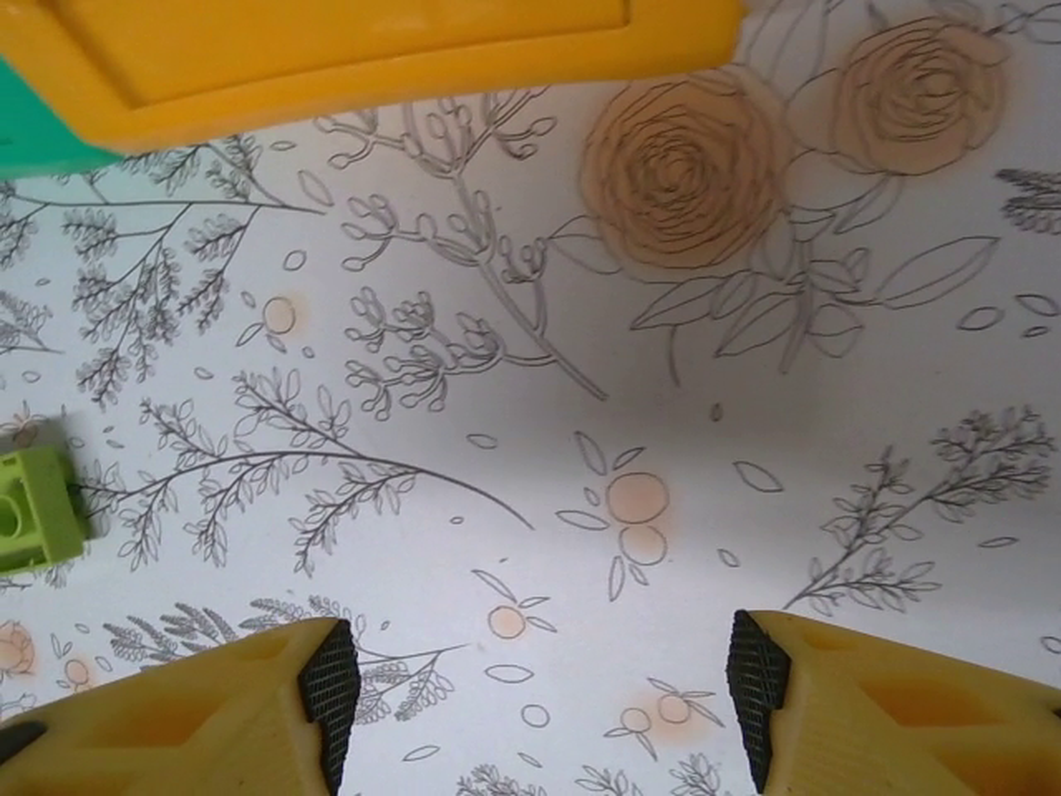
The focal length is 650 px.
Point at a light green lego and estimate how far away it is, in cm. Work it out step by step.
Position in the image: (42, 531)
Edges: (43, 446), (43, 566)
Span in pixels = 566 - 446 = 120 px
Actual span ~ 3.3 cm
Distance from the camera = focal length * actual span / span in pixels = 650 * 3.3 / 120 = 17.9 cm
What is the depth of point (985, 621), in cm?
11.7
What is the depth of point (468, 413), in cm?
14.3
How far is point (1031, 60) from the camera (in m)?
0.11
